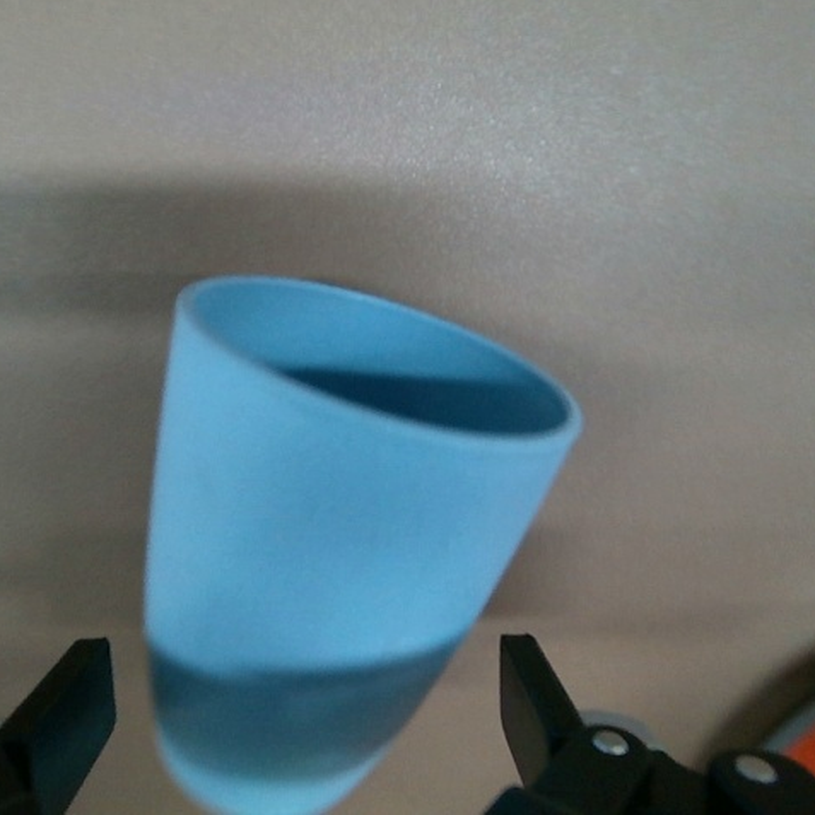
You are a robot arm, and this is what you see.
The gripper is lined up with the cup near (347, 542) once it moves 10 millimetres right and 46 millimetres up.
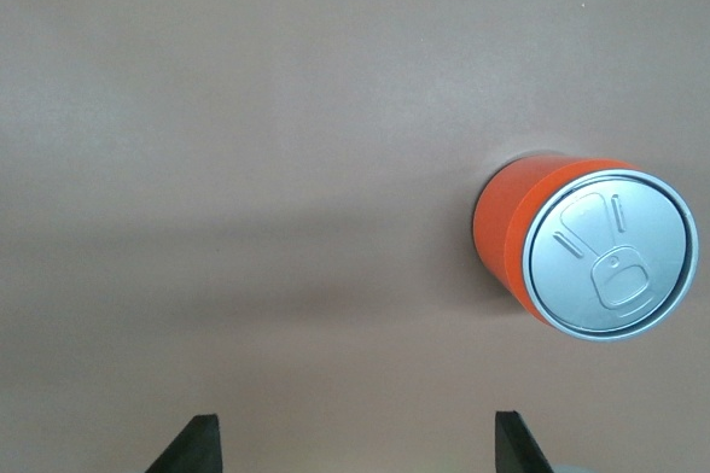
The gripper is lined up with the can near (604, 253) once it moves 211 millimetres right and 24 millimetres up.
